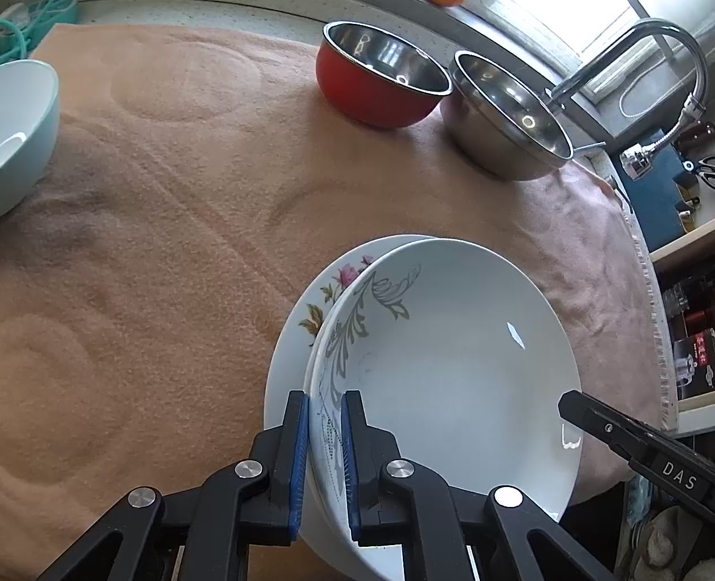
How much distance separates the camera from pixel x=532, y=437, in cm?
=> It's 17.6 cm away.
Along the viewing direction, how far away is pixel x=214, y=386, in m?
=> Depth: 0.154 m.
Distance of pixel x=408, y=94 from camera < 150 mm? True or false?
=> False.
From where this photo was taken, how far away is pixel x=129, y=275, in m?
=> About 0.152 m from the camera.
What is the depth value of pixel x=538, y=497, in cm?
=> The depth is 15.9 cm.
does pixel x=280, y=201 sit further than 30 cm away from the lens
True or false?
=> False.
